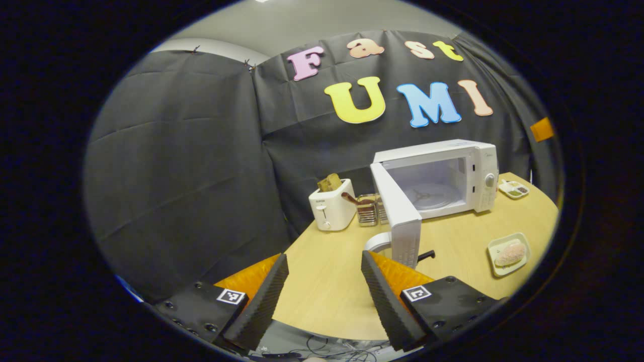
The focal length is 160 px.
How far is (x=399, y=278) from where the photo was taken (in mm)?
84

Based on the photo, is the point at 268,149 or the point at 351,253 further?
the point at 268,149

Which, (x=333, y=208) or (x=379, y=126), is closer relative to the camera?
(x=333, y=208)

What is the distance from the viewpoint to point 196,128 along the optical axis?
0.582 meters

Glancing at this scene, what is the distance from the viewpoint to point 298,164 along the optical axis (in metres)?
0.975

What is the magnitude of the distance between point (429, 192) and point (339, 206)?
381mm

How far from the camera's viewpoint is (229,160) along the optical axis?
29.09 inches

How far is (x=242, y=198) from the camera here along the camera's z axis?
0.777 meters

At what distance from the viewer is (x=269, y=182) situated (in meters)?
0.939

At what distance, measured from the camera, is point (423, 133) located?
75.9cm

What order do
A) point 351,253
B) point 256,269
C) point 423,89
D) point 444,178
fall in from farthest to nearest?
1. point 423,89
2. point 444,178
3. point 351,253
4. point 256,269

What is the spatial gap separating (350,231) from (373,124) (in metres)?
0.666

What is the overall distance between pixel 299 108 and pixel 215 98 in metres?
0.543

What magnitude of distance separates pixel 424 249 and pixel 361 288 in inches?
8.21

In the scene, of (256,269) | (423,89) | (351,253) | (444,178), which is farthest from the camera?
(423,89)

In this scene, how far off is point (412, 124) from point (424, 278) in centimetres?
95.1

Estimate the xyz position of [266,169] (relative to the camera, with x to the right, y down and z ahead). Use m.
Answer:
(-0.341, -0.100, 0.935)

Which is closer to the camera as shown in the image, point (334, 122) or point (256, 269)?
point (256, 269)

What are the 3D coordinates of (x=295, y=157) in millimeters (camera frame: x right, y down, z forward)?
(-168, -186, 966)

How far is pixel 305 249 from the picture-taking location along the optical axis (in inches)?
20.73

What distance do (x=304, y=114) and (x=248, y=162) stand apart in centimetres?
46.6

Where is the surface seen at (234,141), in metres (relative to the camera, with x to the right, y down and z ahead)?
(-0.491, -0.270, 0.771)

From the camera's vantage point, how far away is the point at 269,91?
91.8cm
